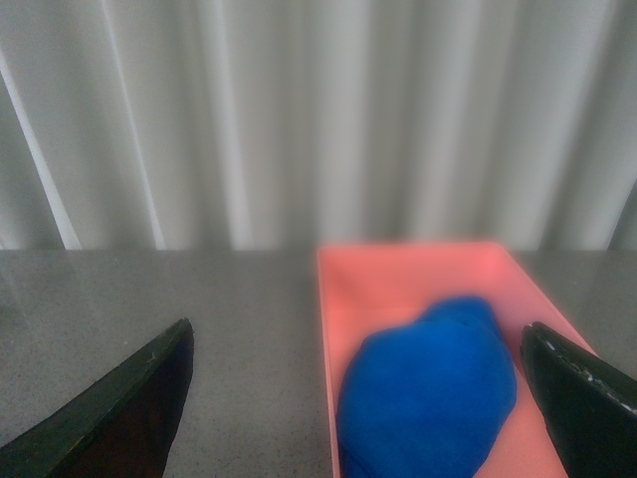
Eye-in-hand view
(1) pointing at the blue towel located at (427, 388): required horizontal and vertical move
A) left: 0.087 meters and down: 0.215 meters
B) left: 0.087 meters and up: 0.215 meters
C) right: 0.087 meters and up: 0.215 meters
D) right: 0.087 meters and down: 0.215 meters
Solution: D)
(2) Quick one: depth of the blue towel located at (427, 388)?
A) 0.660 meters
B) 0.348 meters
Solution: B)
